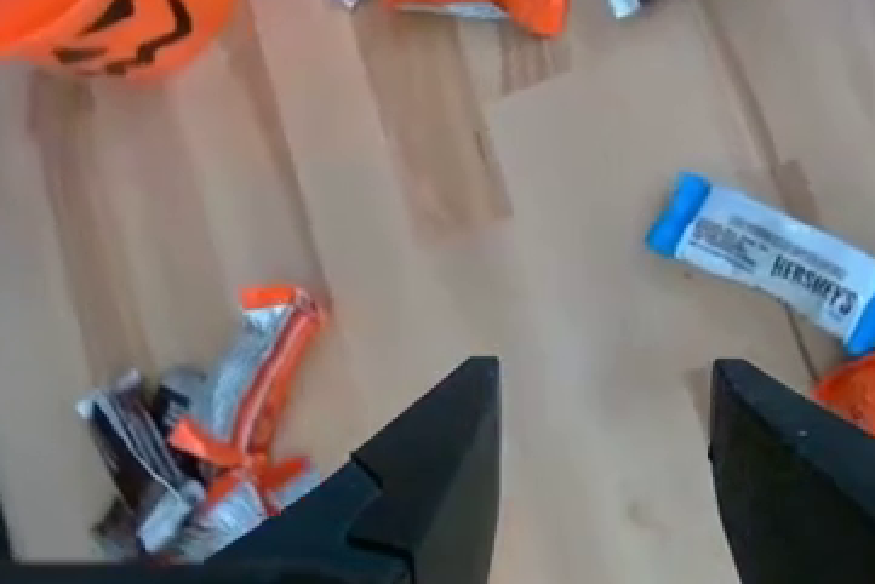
Question: Test item: indicate whether the candy seen at 791,272 is located left or right of the gripper.
Answer: right

Question: What is the distance between the camera and the candy seen at 791,272?
Answer: 27.7 cm

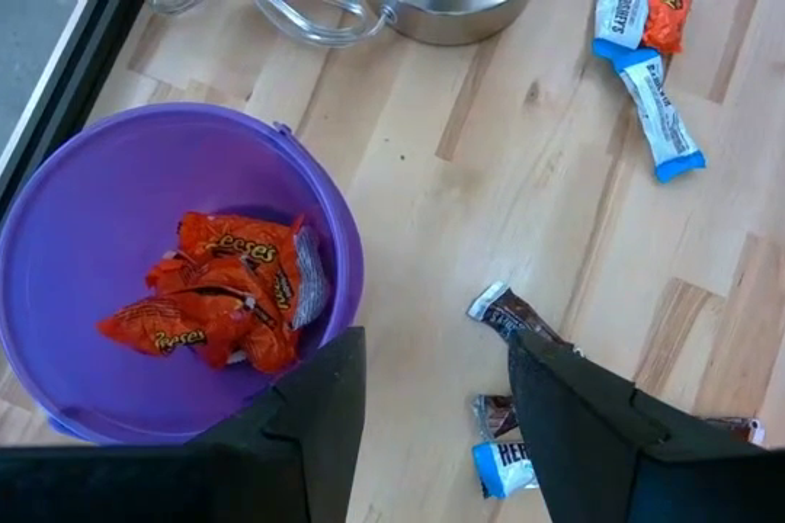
Question: Test item: indicate whether the purple cup seen at 13,249 is located left or right of the gripper.
Answer: left

Question: What is the distance between the camera and the purple cup seen at 13,249?
Answer: 19.6 cm

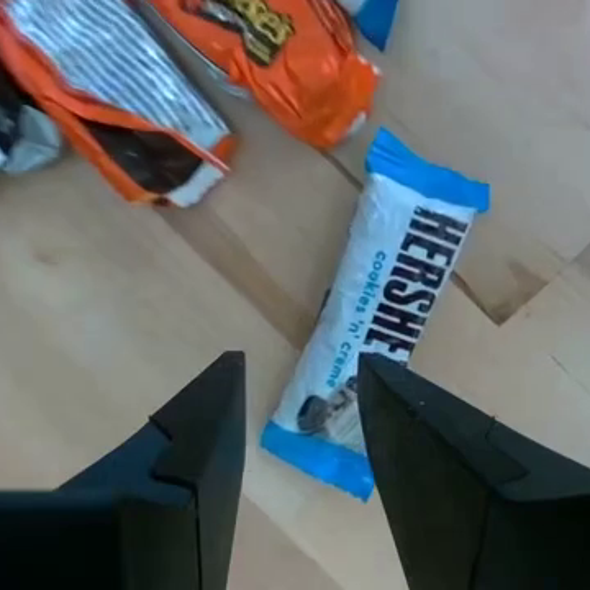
Question: Test item: indicate whether the blue-and-white candy bar seen at 384,328 is located left or right of the gripper.
Answer: right

Question: What is the distance between the camera and the blue-and-white candy bar seen at 384,328?
Answer: 13.5 cm

